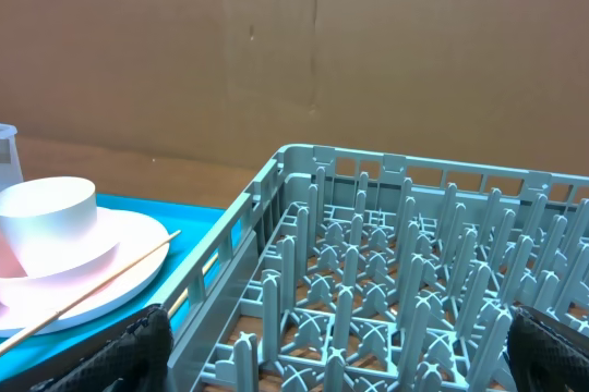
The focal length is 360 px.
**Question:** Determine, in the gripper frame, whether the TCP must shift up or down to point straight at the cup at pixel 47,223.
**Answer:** Down.

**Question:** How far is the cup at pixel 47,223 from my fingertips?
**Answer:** 31.3 centimeters.

